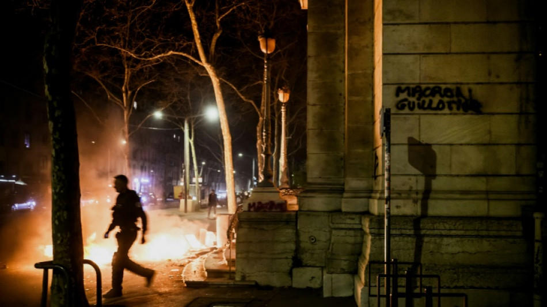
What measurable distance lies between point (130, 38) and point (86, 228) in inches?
376

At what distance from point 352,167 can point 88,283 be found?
633cm

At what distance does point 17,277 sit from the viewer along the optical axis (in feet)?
36.3

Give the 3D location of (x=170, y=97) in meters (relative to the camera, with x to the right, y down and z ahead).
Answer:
(-7.38, -3.99, 34.59)

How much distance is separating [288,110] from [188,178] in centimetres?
962

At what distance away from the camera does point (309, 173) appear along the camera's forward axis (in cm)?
960

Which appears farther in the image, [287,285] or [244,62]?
[244,62]

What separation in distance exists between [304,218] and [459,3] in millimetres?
4622

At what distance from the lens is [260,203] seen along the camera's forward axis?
984 cm

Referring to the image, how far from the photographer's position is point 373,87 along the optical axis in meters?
9.16

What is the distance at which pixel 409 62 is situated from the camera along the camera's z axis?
26.2 feet

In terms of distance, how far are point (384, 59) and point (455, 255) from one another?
333 cm

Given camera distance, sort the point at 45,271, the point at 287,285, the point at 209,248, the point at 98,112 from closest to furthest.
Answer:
the point at 45,271 < the point at 287,285 < the point at 209,248 < the point at 98,112

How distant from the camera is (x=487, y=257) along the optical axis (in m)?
7.50

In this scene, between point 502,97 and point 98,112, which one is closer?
point 502,97

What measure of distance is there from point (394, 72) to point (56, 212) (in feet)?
18.4

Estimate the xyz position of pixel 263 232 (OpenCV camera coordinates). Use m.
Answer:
(-0.18, 1.53, 9.36)

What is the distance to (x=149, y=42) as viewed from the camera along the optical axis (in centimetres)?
2488

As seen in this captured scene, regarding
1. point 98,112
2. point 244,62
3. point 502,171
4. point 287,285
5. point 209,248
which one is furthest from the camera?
point 98,112

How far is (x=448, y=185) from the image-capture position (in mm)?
7895

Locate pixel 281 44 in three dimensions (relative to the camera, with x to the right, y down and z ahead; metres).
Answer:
(0.47, -6.56, 29.06)

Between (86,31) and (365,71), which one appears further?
(86,31)

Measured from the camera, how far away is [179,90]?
123 ft
